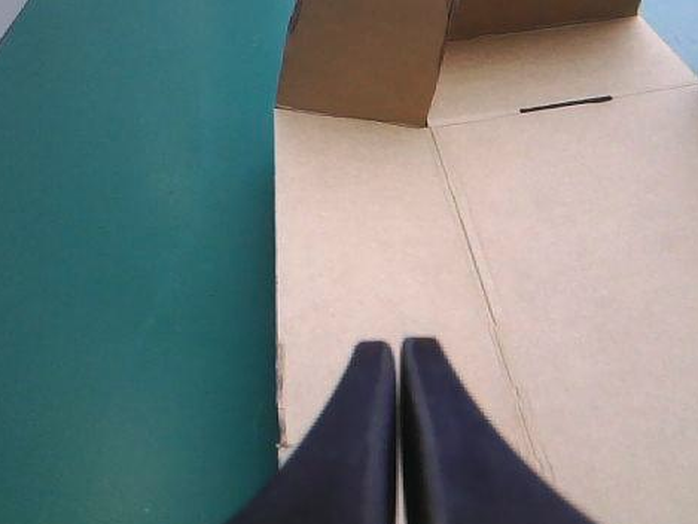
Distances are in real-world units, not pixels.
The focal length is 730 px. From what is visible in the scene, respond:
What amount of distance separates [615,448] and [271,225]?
211 mm

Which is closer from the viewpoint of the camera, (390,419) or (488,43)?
(390,419)

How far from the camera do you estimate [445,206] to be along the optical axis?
0.40 m

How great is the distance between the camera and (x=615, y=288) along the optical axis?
347 millimetres

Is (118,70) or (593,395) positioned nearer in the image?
(593,395)

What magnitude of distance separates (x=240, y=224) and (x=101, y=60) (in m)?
0.24

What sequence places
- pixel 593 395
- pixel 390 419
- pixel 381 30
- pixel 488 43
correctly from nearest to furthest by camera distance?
pixel 390 419
pixel 593 395
pixel 381 30
pixel 488 43

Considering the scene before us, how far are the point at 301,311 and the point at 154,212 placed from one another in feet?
0.46

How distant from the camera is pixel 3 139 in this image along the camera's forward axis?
506 mm

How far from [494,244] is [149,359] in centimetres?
17.7

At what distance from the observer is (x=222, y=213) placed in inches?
16.65

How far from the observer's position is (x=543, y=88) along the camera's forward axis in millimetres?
471

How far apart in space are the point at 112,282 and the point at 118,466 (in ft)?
0.36

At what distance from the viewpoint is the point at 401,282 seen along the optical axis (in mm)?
355

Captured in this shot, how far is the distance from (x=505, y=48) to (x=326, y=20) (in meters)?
0.17

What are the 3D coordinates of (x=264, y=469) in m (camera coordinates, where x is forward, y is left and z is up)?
(0.307, 0.034, -0.083)

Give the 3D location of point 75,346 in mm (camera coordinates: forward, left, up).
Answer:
(366, 130, -39)

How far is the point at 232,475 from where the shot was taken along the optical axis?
30.7 cm

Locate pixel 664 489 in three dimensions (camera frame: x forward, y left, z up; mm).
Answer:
(279, -118, -84)

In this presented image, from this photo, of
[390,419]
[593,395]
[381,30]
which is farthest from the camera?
[381,30]

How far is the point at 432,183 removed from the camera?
1.349 ft

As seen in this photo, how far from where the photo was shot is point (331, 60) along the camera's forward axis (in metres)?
0.42
